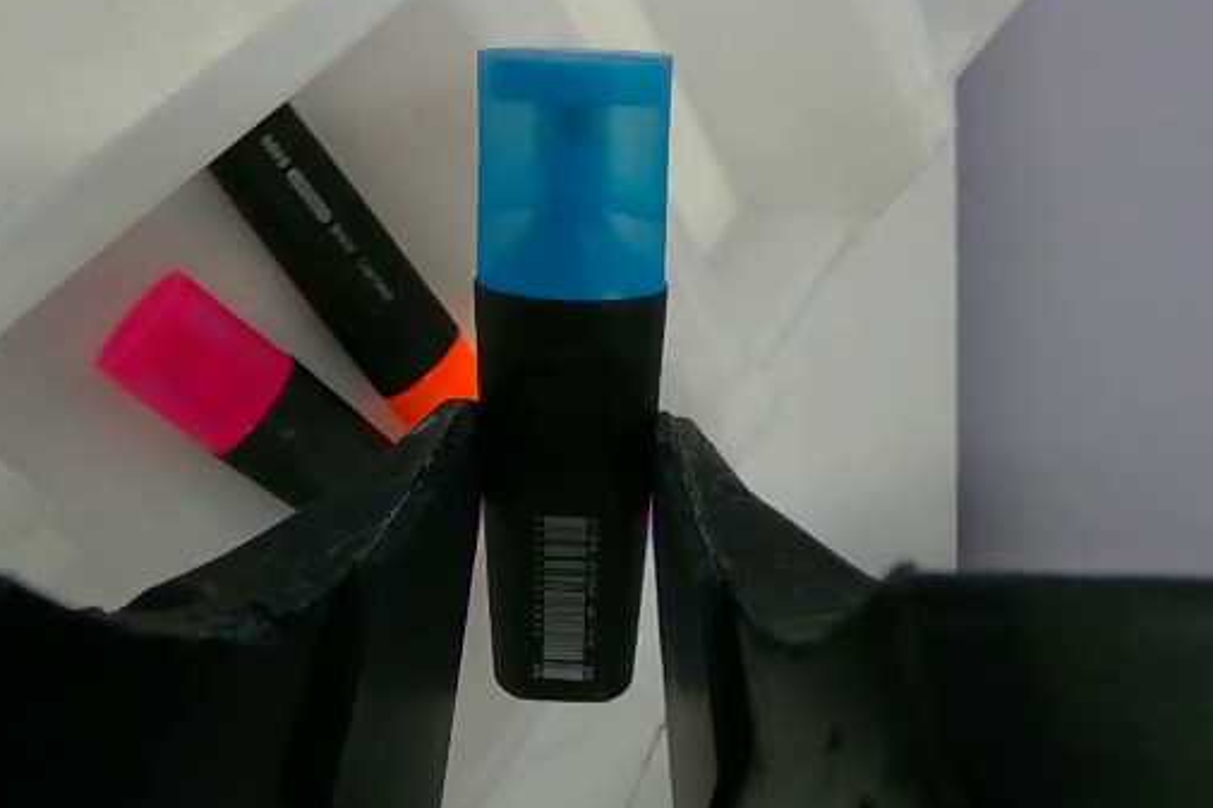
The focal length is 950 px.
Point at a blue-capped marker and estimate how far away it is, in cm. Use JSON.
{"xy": [571, 121], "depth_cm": 12.1}
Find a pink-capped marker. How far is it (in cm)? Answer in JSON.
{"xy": [178, 353], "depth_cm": 19.1}
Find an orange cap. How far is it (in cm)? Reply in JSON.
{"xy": [454, 377], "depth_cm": 23.9}
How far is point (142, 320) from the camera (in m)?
0.190
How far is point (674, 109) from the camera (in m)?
0.319
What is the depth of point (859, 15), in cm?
26.1
